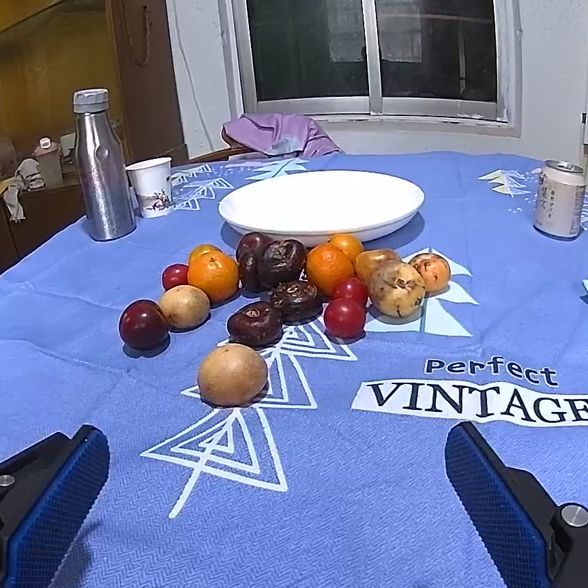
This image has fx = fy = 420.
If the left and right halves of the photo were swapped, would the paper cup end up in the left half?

no

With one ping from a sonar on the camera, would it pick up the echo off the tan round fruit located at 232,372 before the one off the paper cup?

yes

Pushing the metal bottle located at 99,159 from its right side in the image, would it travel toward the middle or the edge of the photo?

the edge

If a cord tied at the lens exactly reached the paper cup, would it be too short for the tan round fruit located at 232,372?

no

